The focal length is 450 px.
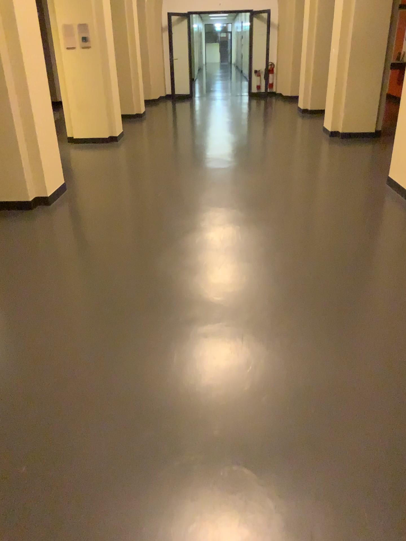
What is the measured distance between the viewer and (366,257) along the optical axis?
10.5 ft

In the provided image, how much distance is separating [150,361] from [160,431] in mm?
466

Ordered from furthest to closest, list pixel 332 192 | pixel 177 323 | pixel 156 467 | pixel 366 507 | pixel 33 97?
pixel 332 192, pixel 33 97, pixel 177 323, pixel 156 467, pixel 366 507

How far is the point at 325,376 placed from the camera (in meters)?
2.08

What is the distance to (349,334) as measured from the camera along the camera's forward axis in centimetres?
237

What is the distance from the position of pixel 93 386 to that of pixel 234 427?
680mm

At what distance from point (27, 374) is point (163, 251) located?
1.50 metres

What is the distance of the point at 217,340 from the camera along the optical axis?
2.36 meters

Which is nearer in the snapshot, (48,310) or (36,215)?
(48,310)

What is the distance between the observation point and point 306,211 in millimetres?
4109

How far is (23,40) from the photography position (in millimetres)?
3896

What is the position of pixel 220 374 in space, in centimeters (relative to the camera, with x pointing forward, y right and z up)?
(211, 8, -52)

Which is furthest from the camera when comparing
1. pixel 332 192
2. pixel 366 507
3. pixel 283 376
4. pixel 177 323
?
pixel 332 192

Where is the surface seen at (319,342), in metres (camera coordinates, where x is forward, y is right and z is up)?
(2.31, 0.61, -0.40)

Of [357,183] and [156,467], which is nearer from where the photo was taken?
[156,467]

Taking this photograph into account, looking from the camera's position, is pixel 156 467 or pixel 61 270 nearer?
pixel 156 467

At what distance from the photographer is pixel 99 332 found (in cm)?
246

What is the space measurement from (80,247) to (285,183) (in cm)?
244

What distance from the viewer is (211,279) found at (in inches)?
117

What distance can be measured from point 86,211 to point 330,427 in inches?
125

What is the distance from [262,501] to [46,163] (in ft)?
12.6

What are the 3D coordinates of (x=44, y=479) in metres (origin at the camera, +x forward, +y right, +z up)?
(1.61, -0.57, -0.77)

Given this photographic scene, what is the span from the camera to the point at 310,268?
121 inches
